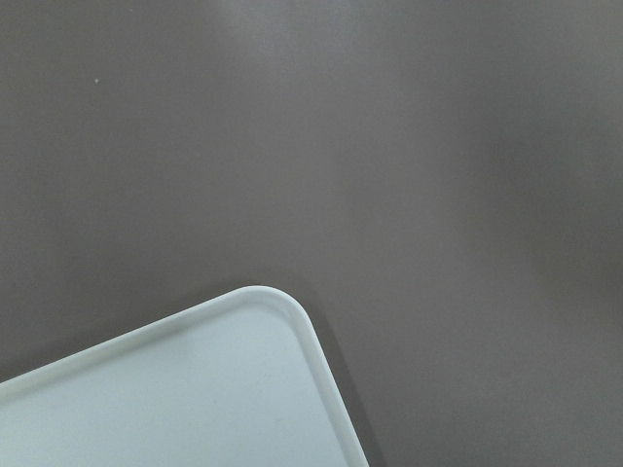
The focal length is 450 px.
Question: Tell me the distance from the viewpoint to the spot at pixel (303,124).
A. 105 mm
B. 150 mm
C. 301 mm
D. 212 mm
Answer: C

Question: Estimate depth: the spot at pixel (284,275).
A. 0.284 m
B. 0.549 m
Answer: A

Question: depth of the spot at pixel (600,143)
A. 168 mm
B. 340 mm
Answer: B

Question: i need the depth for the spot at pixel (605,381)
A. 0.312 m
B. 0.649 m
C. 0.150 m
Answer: A

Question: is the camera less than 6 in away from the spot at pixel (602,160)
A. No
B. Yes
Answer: A

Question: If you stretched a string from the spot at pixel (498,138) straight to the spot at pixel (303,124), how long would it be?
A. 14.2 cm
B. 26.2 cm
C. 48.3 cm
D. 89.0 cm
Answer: A

